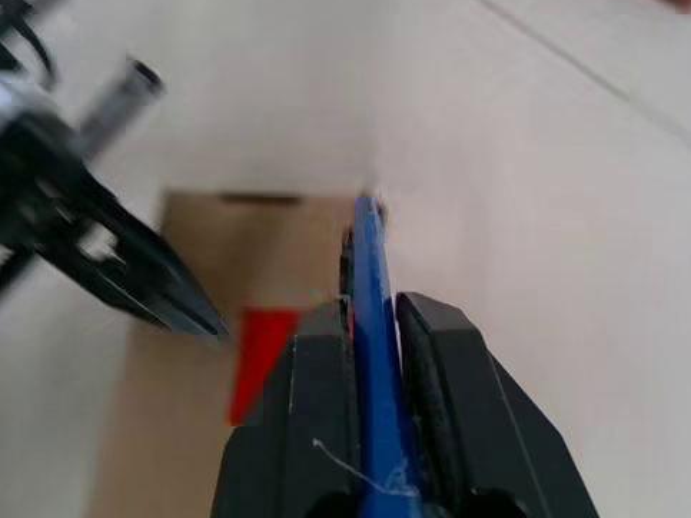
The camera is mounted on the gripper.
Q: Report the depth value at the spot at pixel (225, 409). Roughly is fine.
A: 0.20 m
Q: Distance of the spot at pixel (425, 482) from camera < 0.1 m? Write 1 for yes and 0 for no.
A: 1
